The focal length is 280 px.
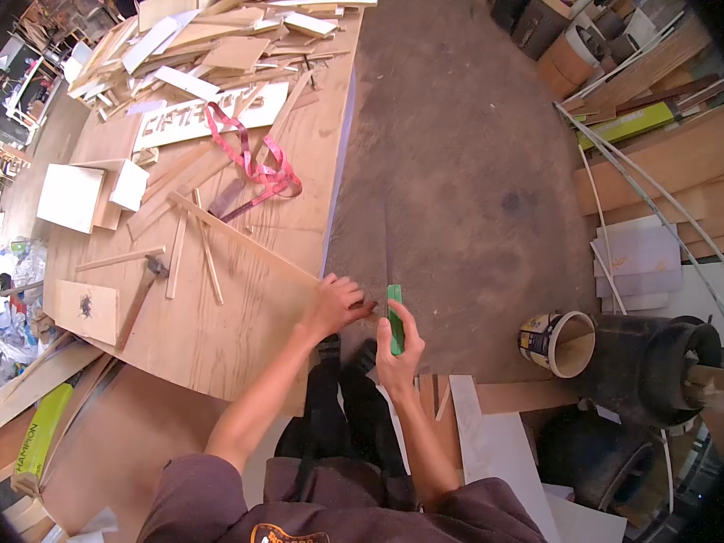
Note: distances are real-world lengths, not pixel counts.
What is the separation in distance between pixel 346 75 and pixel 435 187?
95.7cm

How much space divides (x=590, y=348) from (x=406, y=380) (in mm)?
1264

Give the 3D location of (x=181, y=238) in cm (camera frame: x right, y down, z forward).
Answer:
(-45.6, -8.0, 59.2)

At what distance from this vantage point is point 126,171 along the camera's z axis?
0.509 meters

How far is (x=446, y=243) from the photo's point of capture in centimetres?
150.2

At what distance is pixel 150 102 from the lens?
1.979 feet

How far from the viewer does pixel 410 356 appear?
399 mm

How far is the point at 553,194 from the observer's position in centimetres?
146.7

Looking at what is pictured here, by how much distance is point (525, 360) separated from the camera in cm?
132.8

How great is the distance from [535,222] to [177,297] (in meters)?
1.835

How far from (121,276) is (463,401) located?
1426 mm

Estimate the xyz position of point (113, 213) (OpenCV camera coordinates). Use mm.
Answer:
(-726, -164, 556)

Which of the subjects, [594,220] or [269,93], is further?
[594,220]

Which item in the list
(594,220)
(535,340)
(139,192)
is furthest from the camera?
(594,220)

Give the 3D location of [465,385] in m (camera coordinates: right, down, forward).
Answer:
(0.524, 0.571, 1.241)

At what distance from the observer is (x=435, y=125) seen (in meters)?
1.450

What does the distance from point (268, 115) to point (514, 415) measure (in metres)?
1.609

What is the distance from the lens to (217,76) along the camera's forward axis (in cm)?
60.8

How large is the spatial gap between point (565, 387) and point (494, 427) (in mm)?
505

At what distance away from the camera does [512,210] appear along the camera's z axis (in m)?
1.494

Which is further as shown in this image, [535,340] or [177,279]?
[535,340]

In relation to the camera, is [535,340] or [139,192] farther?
[535,340]

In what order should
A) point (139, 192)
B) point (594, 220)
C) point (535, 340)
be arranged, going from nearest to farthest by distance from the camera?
point (139, 192), point (535, 340), point (594, 220)
